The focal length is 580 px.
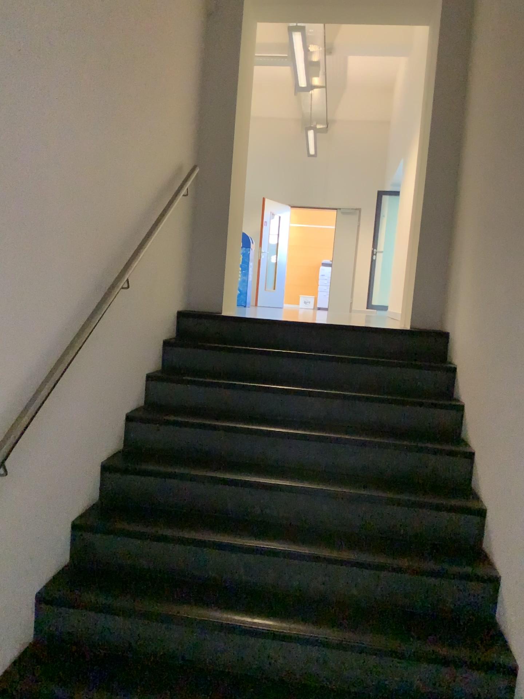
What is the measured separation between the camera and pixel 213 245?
395 cm

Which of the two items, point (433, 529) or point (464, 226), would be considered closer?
point (433, 529)

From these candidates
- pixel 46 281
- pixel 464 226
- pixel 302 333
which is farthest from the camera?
pixel 302 333

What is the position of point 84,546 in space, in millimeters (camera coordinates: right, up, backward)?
(-694, -804, -2283)

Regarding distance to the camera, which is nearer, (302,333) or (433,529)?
(433,529)

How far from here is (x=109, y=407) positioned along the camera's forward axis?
263 centimetres

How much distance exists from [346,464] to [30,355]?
1.51m

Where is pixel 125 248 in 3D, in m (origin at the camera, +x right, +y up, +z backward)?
(-0.61, 0.42, -2.62)

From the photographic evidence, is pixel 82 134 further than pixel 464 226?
No

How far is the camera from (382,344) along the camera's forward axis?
11.1 feet

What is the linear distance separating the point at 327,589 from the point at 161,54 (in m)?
2.58

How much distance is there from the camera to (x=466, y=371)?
113 inches

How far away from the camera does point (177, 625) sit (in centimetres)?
202

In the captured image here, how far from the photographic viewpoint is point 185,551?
7.53ft

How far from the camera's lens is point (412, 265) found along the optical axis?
3725 mm

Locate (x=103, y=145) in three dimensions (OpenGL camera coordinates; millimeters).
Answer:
(-621, 778, -2289)

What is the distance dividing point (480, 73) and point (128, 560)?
282 centimetres

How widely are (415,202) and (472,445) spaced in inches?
68.1

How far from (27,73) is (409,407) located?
227 centimetres

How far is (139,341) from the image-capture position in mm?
2984

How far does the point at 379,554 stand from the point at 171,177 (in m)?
2.17

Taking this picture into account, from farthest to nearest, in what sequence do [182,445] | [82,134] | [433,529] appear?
[182,445], [433,529], [82,134]

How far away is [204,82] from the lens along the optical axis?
3.69m
